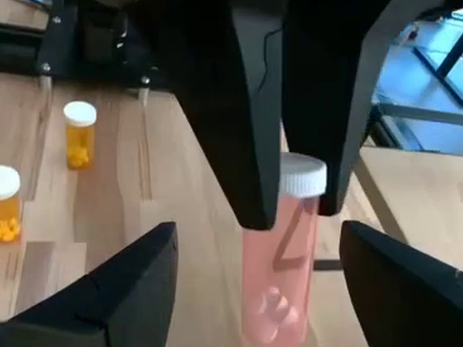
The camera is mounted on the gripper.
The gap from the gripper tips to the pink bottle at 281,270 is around 21 millimetres.
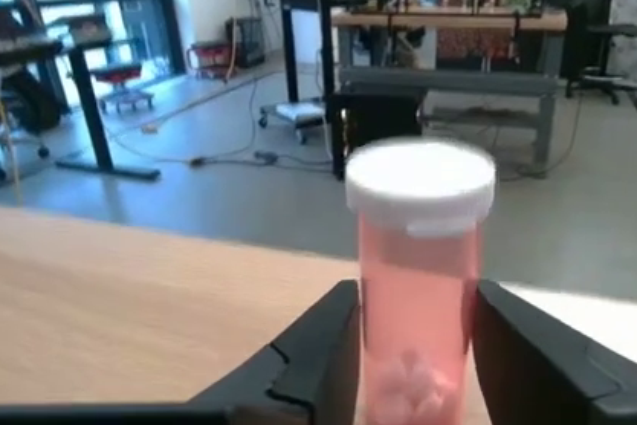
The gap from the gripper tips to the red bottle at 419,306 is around 19 millimetres.
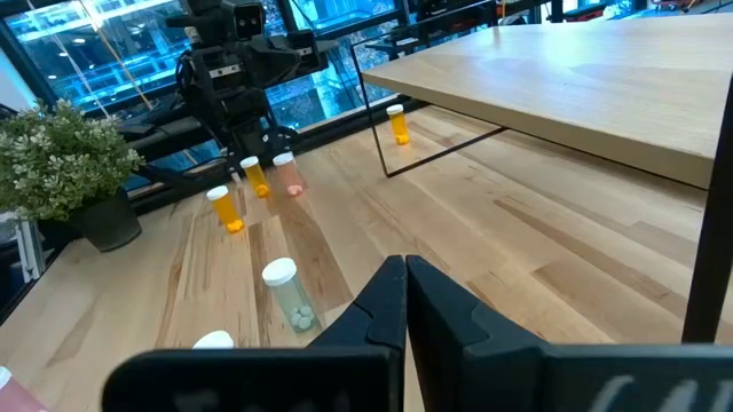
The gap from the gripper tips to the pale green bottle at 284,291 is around 202 millimetres.
